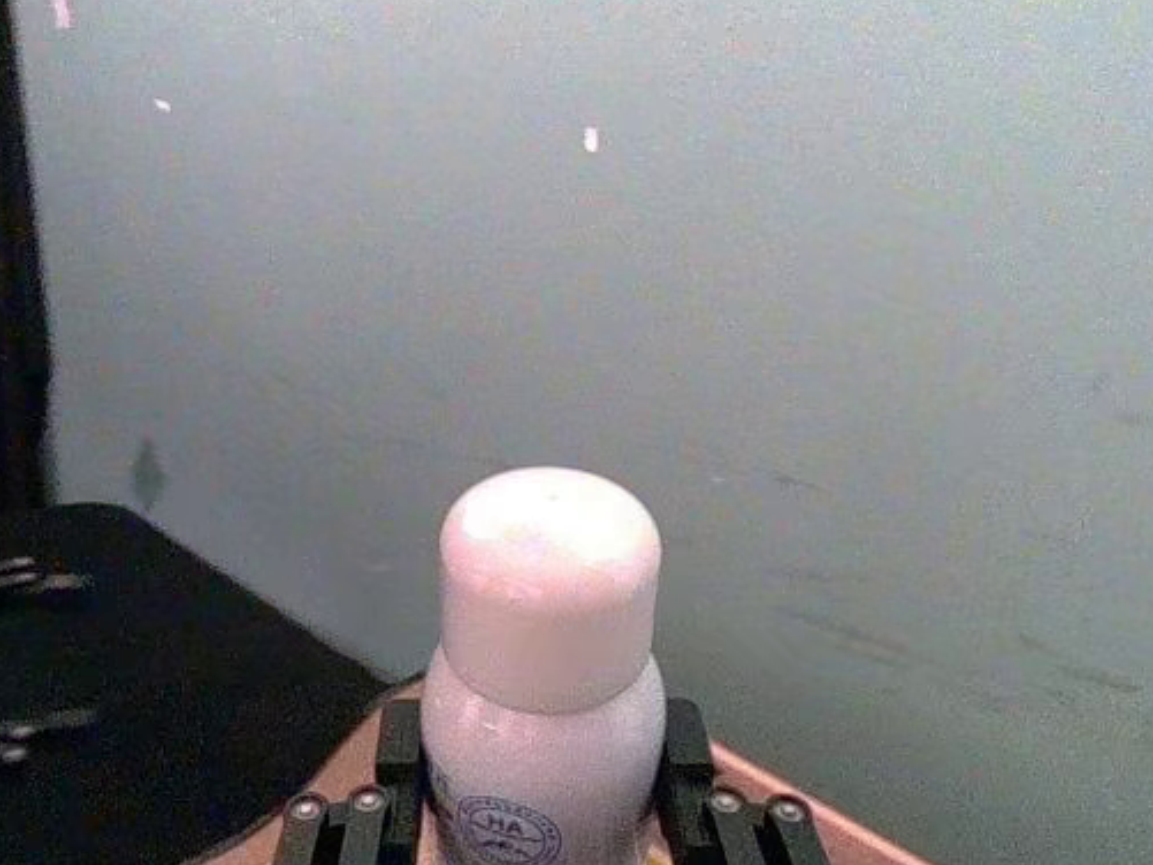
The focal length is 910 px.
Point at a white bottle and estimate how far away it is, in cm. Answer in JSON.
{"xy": [541, 698], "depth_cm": 13.0}
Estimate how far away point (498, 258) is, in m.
0.498
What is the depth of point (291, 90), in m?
0.596
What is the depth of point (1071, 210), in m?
0.309
